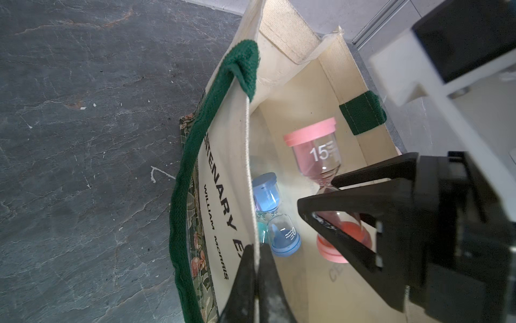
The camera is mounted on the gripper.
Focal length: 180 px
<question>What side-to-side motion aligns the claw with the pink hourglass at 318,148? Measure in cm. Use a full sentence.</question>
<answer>In the left-right direction, the pink hourglass at 318,148 is displaced from the claw by 4.9 cm right.</answer>
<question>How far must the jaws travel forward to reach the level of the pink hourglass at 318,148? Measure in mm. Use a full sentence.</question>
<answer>Measured along the approach axis, the fingertips are short of the pink hourglass at 318,148 by 70 mm.</answer>
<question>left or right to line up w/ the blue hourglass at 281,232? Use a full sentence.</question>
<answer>To bring the tool in line with the blue hourglass at 281,232, nudge it right.</answer>
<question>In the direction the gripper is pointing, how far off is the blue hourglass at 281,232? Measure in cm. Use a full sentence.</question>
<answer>Looking down the gripper's axis, the fingertips are behind the blue hourglass at 281,232 by 12.2 cm.</answer>
